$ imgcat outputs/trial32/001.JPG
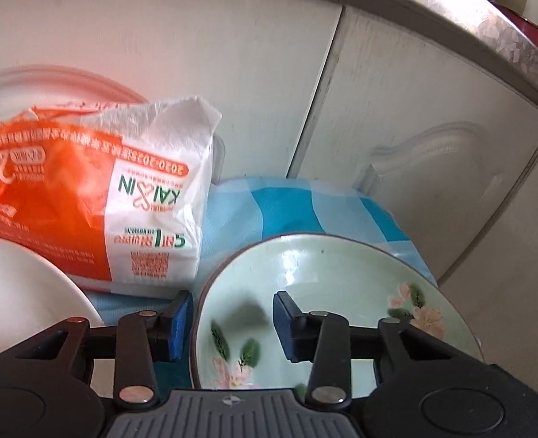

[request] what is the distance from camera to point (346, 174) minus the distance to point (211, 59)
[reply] by 4 inches
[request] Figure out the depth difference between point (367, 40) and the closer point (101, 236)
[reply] Roughly 3 inches.
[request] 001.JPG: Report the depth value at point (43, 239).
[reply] 5 inches from the camera.
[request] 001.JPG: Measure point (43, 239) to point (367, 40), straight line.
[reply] It's about 9 inches.
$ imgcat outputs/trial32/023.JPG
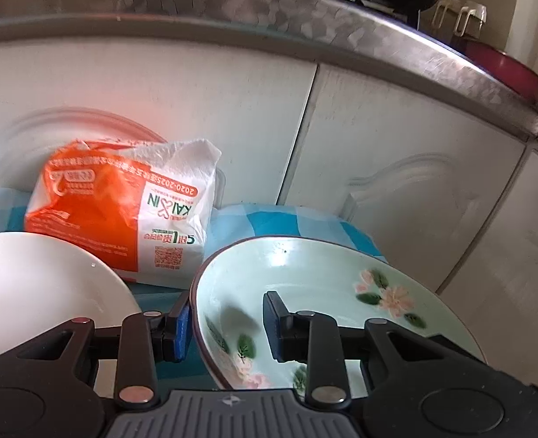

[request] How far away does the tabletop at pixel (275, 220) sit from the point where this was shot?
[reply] About 11 inches from the camera.
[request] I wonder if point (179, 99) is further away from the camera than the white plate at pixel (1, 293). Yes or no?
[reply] Yes.
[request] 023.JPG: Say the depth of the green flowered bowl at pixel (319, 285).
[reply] The camera is 8 inches from the green flowered bowl at pixel (319, 285).
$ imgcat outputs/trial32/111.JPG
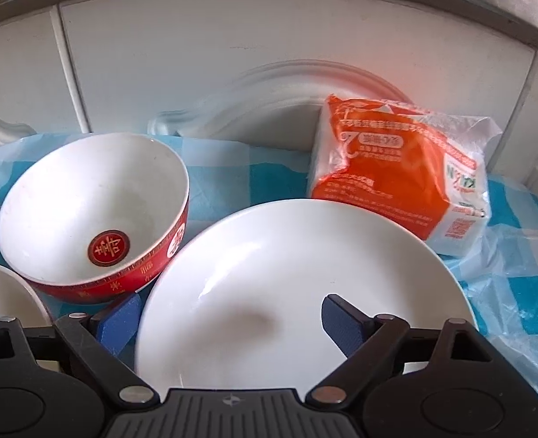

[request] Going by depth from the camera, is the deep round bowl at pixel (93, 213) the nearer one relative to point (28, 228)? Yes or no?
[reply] No.
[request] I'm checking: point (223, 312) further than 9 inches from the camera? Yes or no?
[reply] No.
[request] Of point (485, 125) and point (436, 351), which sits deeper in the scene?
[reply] It would be point (485, 125).
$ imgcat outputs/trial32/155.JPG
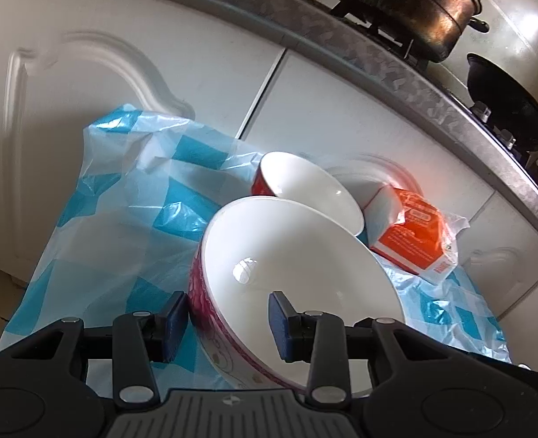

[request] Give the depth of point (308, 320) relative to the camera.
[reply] That's 4 inches.
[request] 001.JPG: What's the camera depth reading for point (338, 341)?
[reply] Around 3 inches.
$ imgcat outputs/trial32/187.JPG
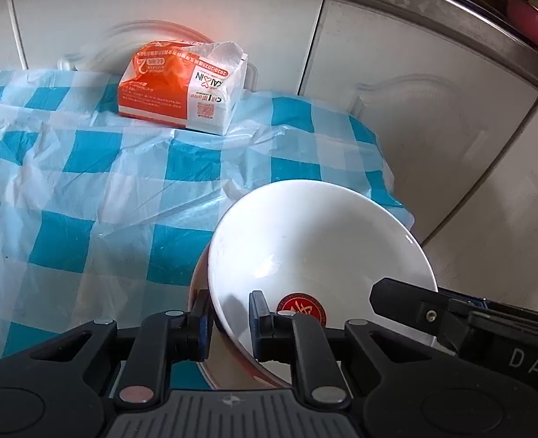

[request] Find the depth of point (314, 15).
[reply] About 12 inches from the camera.
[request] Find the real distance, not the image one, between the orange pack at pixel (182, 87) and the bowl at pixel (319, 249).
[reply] Approximately 8 inches.
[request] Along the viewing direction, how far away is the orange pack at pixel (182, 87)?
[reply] I'd estimate 11 inches.
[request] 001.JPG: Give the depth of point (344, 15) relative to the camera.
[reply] Roughly 7 inches from the viewpoint.
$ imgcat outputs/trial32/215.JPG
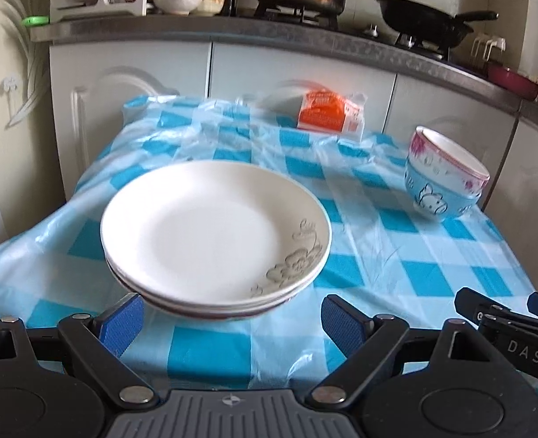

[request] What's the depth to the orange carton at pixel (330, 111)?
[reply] Approximately 22 inches.
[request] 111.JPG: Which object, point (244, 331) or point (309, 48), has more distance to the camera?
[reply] I'd go with point (309, 48).
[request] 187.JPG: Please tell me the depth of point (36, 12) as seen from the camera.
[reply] Approximately 10 inches.
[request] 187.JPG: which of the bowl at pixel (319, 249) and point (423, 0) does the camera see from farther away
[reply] Farther: point (423, 0)
